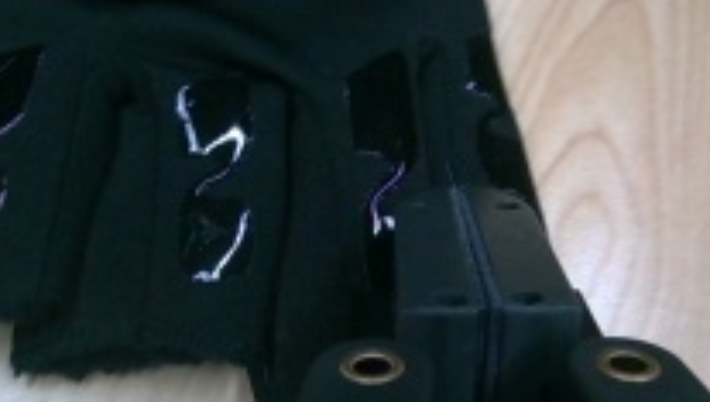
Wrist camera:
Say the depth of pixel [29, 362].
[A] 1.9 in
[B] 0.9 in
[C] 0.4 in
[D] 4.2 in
D

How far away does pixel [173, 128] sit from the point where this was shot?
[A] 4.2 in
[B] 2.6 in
A

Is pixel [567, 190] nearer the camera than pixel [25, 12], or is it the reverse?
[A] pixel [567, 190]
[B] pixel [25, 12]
B

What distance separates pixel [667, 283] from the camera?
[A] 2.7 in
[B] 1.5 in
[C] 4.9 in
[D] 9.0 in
C

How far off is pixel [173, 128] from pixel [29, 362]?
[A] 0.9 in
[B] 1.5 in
B

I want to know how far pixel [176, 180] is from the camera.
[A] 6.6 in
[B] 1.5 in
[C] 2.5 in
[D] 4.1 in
D

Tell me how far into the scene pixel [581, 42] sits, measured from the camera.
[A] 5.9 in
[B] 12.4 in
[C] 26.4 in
A

